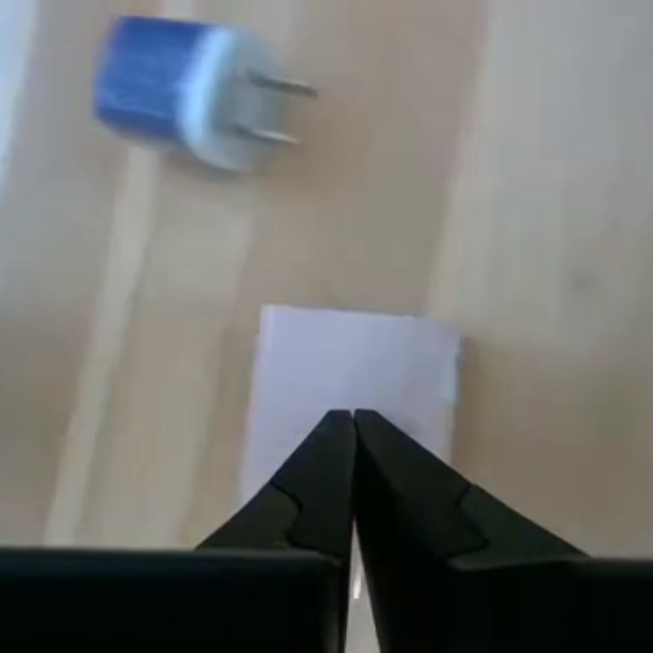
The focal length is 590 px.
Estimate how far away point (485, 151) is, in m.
0.133
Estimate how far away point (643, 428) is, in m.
0.118
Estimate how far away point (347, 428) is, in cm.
9.6
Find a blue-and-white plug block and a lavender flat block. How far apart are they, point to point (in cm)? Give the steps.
Blue-and-white plug block: pixel (184, 89), depth ≈ 13.0 cm
Lavender flat block: pixel (358, 363), depth ≈ 12.7 cm
Difference in the image plane ≈ 7.2 cm
Depth difference = 13.0 - 12.7 = 0.3 cm
Straight-line distance = √(difference in the image plane² + depth difference²) = √(7.2² + 0.3²) = 7.2 cm
